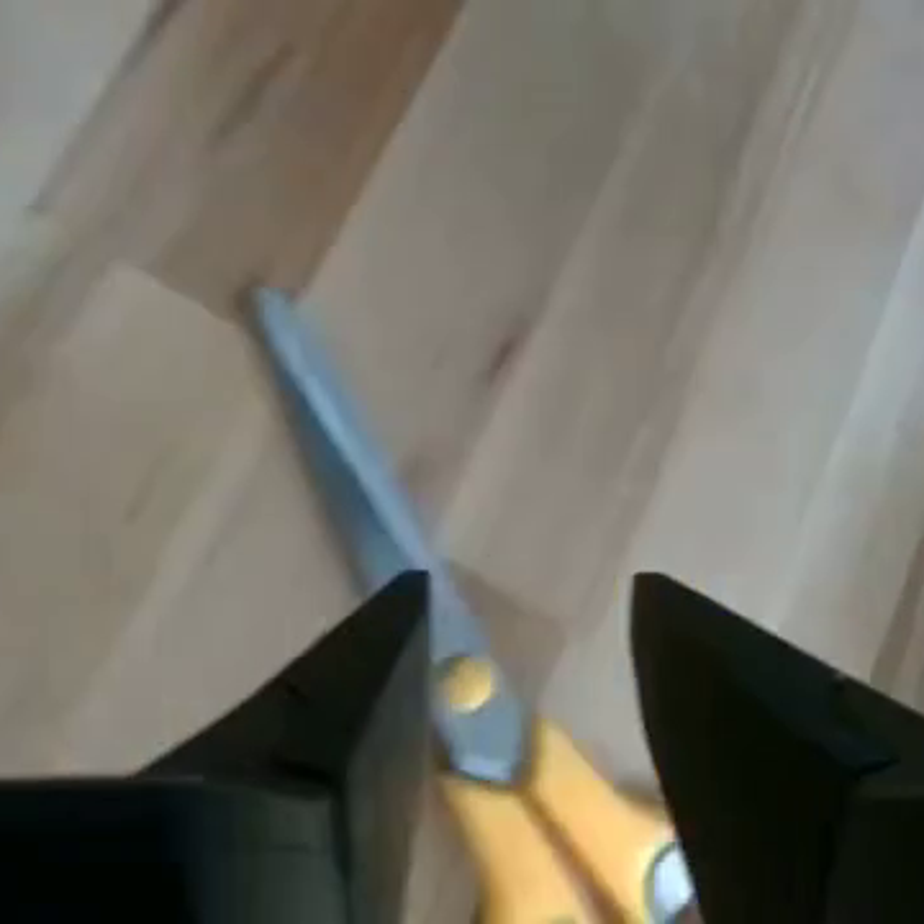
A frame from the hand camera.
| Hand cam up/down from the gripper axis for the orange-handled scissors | down |
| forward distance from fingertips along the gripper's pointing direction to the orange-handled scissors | 3.6 cm |
